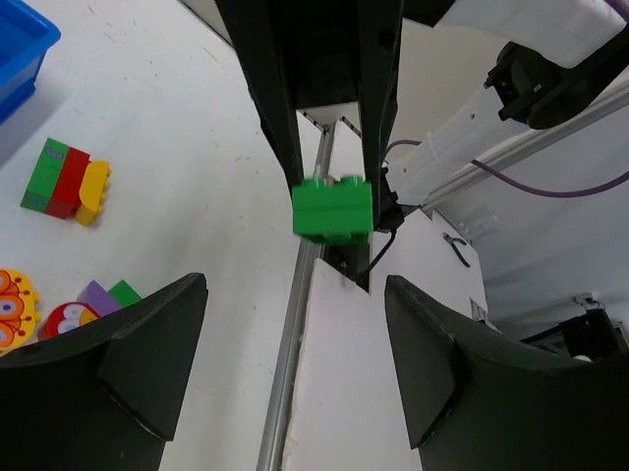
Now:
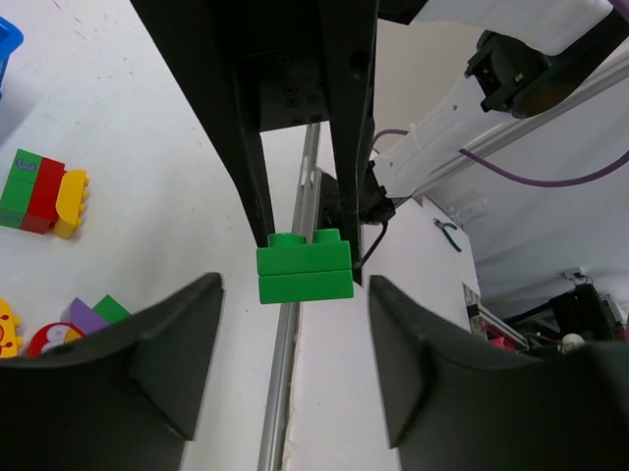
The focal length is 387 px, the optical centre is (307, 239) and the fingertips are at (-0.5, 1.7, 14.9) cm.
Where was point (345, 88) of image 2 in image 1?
[373, 62]
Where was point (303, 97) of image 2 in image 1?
[335, 79]
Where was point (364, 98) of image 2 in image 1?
[387, 80]
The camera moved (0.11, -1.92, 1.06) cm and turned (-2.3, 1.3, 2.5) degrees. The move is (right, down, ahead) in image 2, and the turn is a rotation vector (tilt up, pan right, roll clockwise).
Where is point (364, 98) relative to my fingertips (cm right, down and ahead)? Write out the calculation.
In image 1: (387, 80)
Lens distortion: small
Without the rotation = (387, 80) rotated by (2.3, -1.3, -2.5) degrees = (372, 59)
Shift in y = 59 - 98 = -39 px
Pixels from centre = 59 - 239 = -180 px
Depth = (focal length * move down - pixels from centre * move ahead) / shift = (387 * (-1.92) - (-180) * 1.06) / (-39) = (-743.04 - (-190.8)) / (-39) = -552.24 / (-39) = 14.2 cm
Right of the camera = (x - centre x) * depth / focal length = (364 - 307) * 14.2 / 387 = 2.1 cm
Down from the camera = (y - centre y) * depth / focal length = (98 - 239) * 14.2 / 387 = -5.2 cm
From the fingertips = (right, down, depth) - fingertips = (2.1, -5.2, 14.2) - (-0.5, 1.7, 14.9) = (2.6, -6.9, -0.7) cm
Between the fingers? no
